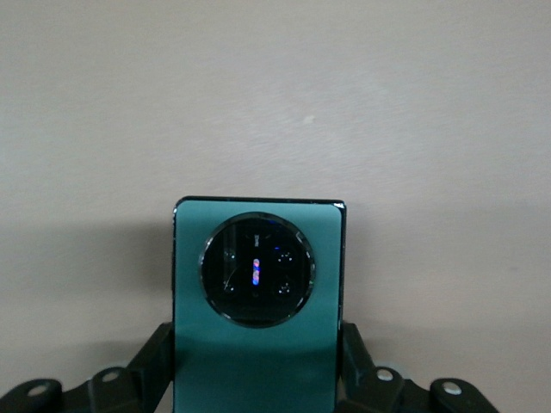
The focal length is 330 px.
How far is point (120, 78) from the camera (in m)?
0.14
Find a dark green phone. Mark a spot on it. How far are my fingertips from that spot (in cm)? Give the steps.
Where the fingertips would meet: at (257, 336), depth ≈ 16.4 cm
Dark green phone: at (256, 280), depth ≈ 13.2 cm
Forward = object depth − fingertip depth = 13.2 − 16.4 = -3.2 cm
Right of the fingertips ≈ 0.2 cm
Down from the fingertips ≈ -3.5 cm
Total distance = √(forward² + right² + down²) = √((-3.2)² + 0.2² + (-3.5)²) = 4.7 cm
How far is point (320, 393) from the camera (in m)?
0.14
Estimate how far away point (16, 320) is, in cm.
14.5
